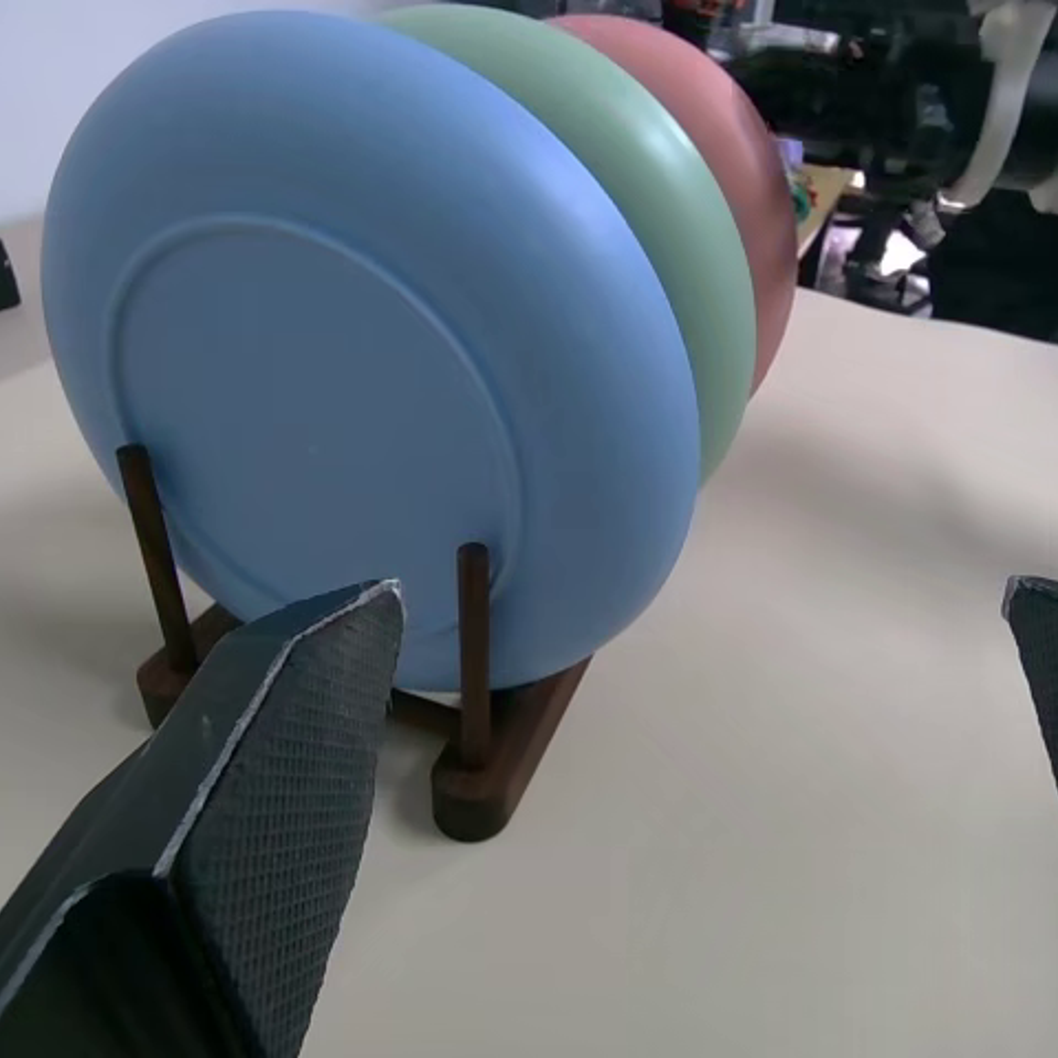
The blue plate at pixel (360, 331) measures 17cm across.
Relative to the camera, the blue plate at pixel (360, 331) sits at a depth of 19cm.
